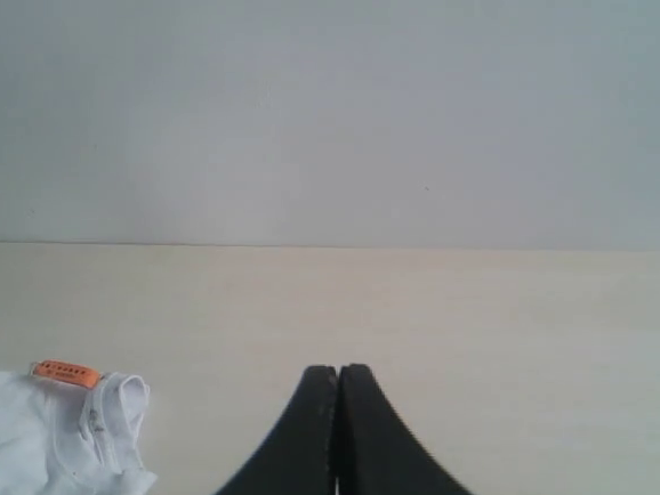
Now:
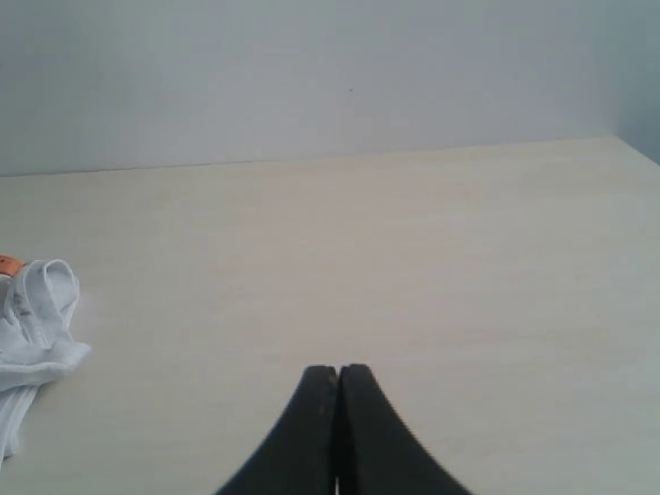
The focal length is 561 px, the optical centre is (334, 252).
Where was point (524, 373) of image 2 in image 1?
out of view
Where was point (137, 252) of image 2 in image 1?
[205, 351]
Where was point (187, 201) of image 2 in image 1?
[255, 291]
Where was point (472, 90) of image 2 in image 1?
[551, 200]
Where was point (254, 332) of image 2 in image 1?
hidden
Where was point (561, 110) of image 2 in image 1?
[643, 224]
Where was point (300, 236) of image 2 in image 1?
[364, 349]
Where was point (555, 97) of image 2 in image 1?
[639, 212]
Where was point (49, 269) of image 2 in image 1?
[125, 385]
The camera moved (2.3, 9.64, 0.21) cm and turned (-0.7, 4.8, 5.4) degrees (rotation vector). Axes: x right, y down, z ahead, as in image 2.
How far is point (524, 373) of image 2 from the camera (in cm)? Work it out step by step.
Same point in image 1: out of view, so can't triangulate
Depth ~ 36.4 cm
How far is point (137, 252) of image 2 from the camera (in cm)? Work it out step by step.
Same point in image 1: (205, 351)
Lens distortion: small
Without the rotation = (205, 351) rotated by (0.7, -4.8, -5.4) degrees = (165, 360)
Shift in y = 360 - 252 = 108 px
Pixels from centre = 360 - 252 = 108 px
Depth = (focal length * move down - pixels from centre * move ahead) / shift = (561 * 9.64 - 108 * 0.21) / 108 = (5408.04 - 22.68) / 108 = 5385.36 / 108 = 49.9 cm
